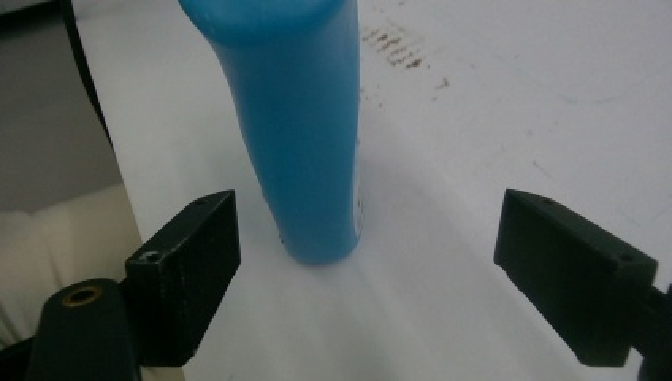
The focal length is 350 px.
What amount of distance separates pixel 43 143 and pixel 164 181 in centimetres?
131.4

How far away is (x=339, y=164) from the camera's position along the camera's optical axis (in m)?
0.130

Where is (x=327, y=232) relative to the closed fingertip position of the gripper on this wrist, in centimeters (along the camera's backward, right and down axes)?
(-4.8, -1.3, 1.3)

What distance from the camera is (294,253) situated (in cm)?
18.2

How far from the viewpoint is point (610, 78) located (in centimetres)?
26.0

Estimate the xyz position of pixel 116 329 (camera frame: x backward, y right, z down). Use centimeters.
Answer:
(-5.4, -3.5, 2.2)

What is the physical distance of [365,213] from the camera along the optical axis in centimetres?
20.9

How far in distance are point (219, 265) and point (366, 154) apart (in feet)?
0.530

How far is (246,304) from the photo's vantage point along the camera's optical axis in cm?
18.3

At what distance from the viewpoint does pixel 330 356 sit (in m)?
0.166

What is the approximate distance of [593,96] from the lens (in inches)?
9.89

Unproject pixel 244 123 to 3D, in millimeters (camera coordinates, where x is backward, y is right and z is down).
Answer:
(-114, -30, -22)

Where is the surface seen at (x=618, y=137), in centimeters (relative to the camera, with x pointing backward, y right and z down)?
(-22.8, 18.9, -3.5)

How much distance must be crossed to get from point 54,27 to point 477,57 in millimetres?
2045

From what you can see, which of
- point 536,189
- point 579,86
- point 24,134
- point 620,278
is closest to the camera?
point 620,278

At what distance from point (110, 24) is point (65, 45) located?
5.148 ft

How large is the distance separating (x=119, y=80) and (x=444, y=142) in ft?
0.915

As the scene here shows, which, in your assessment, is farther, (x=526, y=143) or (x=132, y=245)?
(x=132, y=245)

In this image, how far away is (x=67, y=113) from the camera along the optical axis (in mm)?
1258

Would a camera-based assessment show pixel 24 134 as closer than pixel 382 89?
No

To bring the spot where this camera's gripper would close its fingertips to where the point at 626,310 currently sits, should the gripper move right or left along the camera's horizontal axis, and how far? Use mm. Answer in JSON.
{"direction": "right", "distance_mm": 47}

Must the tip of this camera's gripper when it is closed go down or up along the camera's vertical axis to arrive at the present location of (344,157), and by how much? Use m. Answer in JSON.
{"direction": "up", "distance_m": 0.019}

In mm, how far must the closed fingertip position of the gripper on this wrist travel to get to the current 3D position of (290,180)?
32

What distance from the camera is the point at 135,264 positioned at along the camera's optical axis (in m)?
0.064

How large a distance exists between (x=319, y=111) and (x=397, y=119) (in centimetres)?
15.3

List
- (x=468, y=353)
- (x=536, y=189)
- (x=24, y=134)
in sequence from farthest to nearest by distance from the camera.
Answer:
(x=24, y=134) > (x=536, y=189) > (x=468, y=353)

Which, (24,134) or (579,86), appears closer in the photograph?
(579,86)
